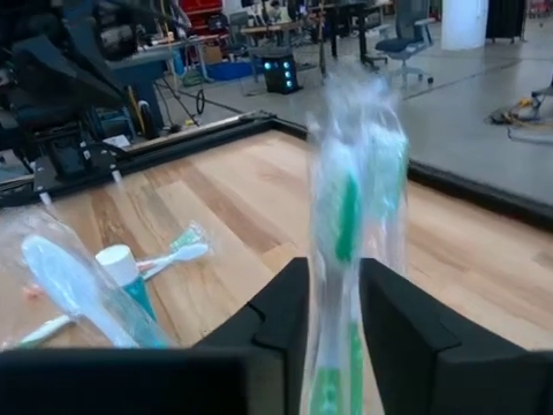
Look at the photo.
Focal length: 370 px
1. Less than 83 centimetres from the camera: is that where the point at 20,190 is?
yes
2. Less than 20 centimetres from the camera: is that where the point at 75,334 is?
no
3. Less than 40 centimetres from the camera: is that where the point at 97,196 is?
no
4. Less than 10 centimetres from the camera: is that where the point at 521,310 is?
no
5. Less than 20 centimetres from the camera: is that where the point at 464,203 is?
no
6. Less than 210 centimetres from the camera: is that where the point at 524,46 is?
no
